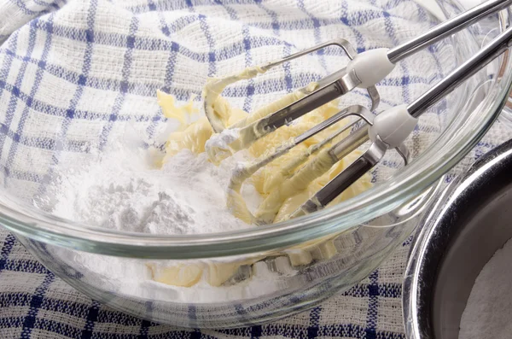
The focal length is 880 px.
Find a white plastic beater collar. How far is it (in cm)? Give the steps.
Position in the image: (370, 67)
Edges: (348, 72), (388, 60)
Span in pixels = √((388 - 348)² + (72 - 60)²) = 42 px
Actual span ≈ 2.0 cm
Distance = focal length · actual span / span in pixels = 880 · 2.0 / 42 = 41.9 cm
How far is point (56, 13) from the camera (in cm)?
51.5
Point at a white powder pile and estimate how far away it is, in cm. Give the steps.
Position in the image: (149, 195)
Edges: (49, 191), (258, 198)
Span in pixels = √((258 - 49)² + (198 - 191)²) = 209 px
Actual span ≈ 10.2 cm
Distance = focal length · actual span / span in pixels = 880 · 10.2 / 209 = 42.9 cm
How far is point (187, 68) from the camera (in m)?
0.517
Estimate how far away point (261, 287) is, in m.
0.390
